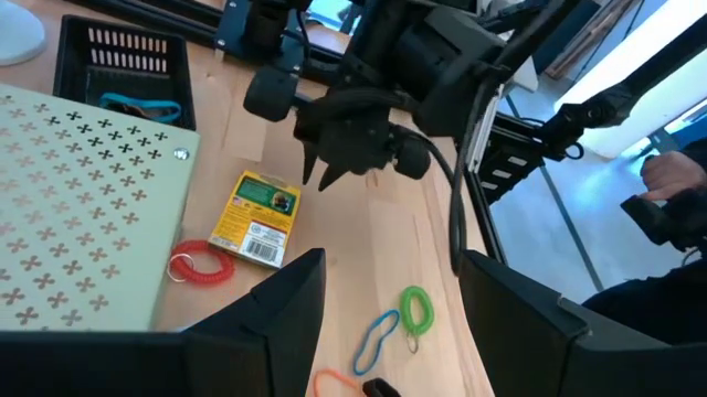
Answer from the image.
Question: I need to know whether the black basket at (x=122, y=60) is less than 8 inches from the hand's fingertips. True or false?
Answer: false

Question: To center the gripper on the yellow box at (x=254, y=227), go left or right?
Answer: left

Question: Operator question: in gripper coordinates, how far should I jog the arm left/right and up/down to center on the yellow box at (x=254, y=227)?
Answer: left 4.5 inches, then down 3.6 inches

